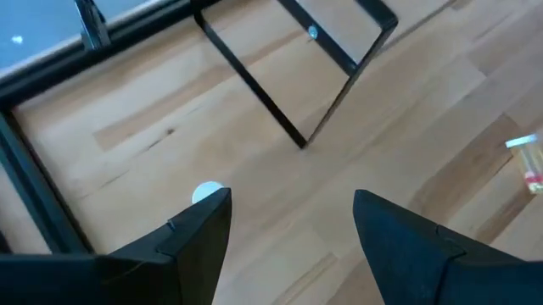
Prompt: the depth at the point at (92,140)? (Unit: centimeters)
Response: 28.5 cm

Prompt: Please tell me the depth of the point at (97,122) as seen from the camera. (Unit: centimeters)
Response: 29.1 cm

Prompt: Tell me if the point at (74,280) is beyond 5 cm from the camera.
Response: No

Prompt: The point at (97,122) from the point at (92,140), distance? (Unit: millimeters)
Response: 20 mm

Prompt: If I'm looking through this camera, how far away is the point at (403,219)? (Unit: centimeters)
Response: 7.8 cm

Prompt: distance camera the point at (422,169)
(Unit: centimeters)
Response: 30.7 cm

